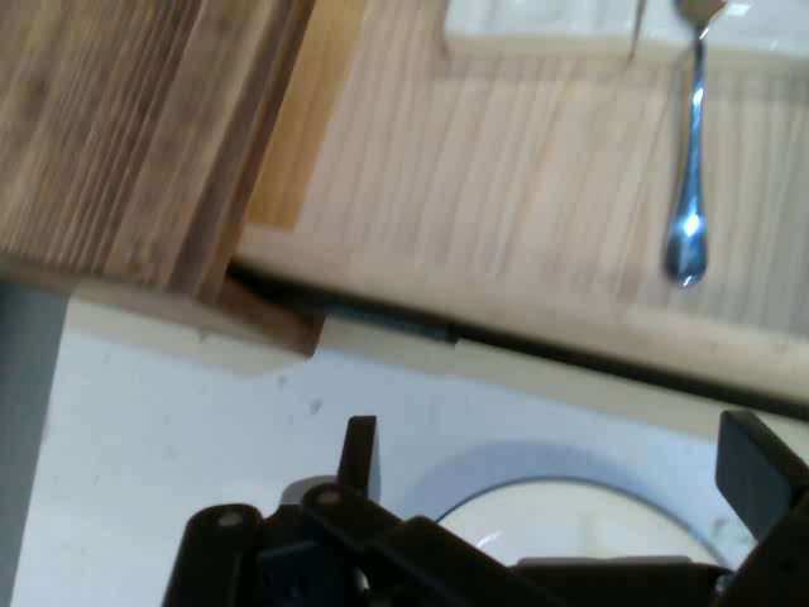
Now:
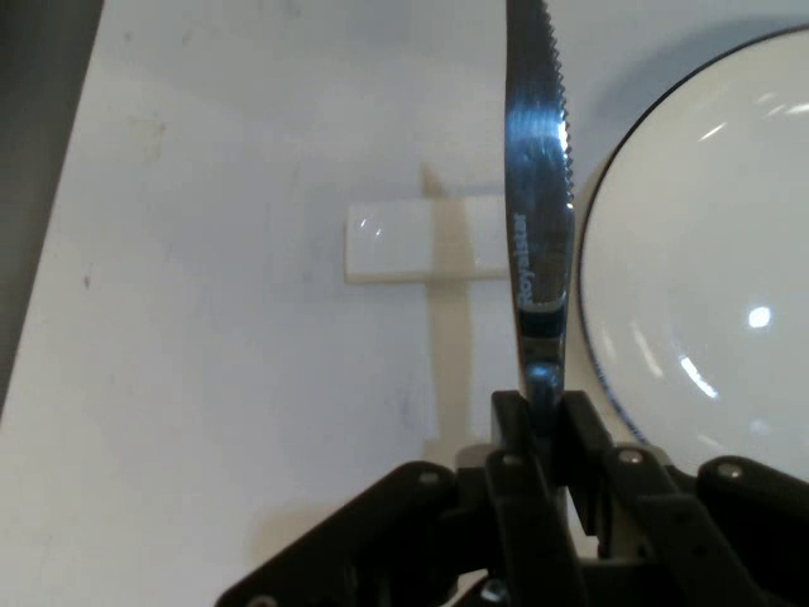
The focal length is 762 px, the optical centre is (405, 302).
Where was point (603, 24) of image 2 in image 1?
[394, 452]
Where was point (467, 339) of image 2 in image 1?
out of view
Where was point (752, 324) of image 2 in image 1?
out of view
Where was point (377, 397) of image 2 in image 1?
out of view
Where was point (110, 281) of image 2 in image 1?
out of view
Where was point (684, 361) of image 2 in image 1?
out of view
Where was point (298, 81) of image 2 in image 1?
[177, 509]
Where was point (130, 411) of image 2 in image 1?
out of view
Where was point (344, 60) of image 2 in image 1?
[209, 489]
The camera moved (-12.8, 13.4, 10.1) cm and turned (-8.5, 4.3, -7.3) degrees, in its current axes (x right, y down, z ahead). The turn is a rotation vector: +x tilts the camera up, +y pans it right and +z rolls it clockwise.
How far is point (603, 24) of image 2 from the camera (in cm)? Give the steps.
In image 1: (394, 452)
Lens distortion: small
With the camera's turn undone = (394, 452) rotated by (8.5, -4.3, 7.3) degrees = (326, 332)
Disparity in y = 332 − 24 = 308 px
Pixels from centre = 332 − 302 = 30 px
Depth = (focal length × move down − pixels from centre × move ahead) ÷ disparity = (762 × 13.4 − 30 × 10.1) ÷ 308 = (10210.8 − 303) ÷ 308 = 9907.8 ÷ 308 = 32.2 cm
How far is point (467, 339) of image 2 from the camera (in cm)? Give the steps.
In image 1: out of view, so can't triangulate
Depth by eye ≈ 31.7 cm
